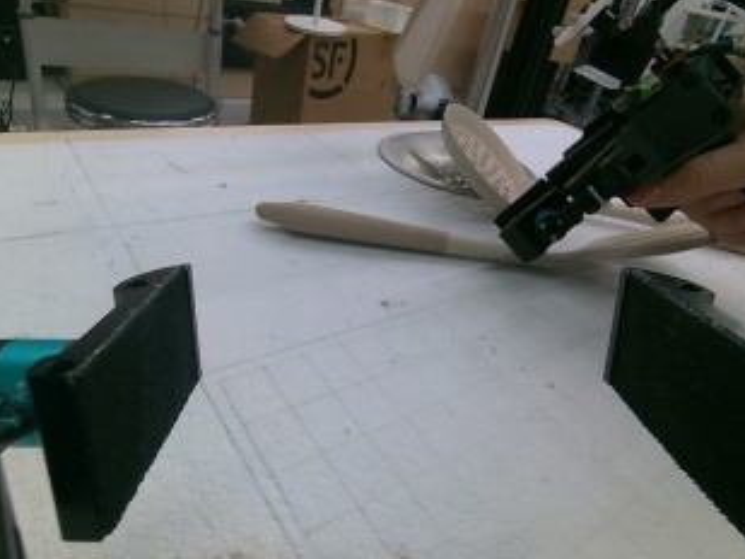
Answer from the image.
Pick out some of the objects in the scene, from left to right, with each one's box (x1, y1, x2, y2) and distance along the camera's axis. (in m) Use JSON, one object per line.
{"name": "black round stool", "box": [65, 77, 219, 128], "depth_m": 1.067}
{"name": "cardboard box", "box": [234, 14, 398, 125], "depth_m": 1.802}

